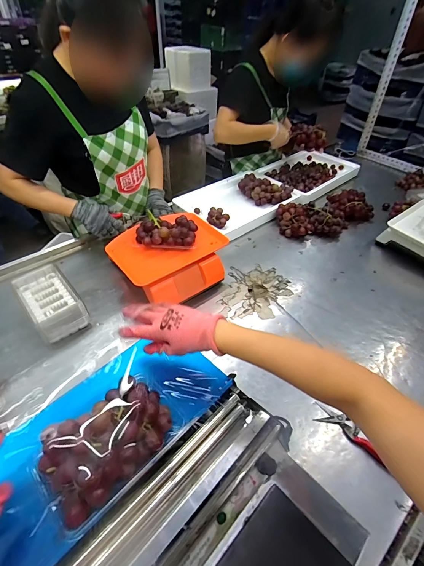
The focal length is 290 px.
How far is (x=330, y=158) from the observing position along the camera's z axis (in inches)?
58.67

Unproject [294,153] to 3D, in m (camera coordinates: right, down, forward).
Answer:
(0.407, -0.640, 1.450)

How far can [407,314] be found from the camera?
82.8 centimetres

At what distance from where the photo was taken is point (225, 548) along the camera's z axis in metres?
0.379

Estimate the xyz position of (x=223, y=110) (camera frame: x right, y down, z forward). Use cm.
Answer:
(4.5, -68.5, 116.9)

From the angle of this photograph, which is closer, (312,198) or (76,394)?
(76,394)

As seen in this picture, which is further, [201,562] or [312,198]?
[312,198]

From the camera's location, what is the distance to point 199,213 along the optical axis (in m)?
1.163

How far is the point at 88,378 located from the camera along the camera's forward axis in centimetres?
40.9

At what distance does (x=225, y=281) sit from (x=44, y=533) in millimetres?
681

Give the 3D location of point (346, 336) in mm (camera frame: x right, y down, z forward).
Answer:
(354, 141, 775)

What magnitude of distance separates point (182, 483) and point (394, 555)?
1.180 feet

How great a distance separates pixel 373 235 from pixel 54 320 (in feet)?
3.742

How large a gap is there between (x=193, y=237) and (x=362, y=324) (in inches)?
20.23

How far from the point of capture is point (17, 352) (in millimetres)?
715

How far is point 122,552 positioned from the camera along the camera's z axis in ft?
1.167

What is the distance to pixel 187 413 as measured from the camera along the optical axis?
0.429 m

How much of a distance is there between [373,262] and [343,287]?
0.219m

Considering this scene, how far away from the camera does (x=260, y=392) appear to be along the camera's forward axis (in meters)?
0.649

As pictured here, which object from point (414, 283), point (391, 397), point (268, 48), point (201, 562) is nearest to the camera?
point (391, 397)

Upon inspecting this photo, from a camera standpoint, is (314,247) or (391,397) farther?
(314,247)

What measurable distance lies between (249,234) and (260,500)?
0.820 meters

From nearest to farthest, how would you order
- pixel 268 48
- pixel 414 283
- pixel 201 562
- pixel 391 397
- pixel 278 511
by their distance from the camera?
pixel 391 397 < pixel 201 562 < pixel 278 511 < pixel 414 283 < pixel 268 48
